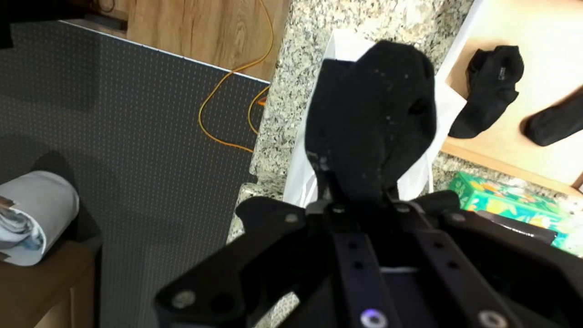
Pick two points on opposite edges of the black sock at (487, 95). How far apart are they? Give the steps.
Real span: about 16.7 cm
Edge pixels: (477, 134), (502, 45)
Span in the image = sqrt((502 - 477)^2 + (134 - 45)^2) = 92 px
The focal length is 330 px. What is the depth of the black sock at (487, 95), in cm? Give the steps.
Depth = focal length * real span / span in the image = 330 * 16.7 / 92 = 59.9 cm
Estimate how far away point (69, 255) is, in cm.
176.8
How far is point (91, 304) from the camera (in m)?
2.003
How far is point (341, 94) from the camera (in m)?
0.136
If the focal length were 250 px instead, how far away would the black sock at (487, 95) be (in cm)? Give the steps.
Depth = focal length * real span / span in the image = 250 * 16.7 / 92 = 45.4 cm
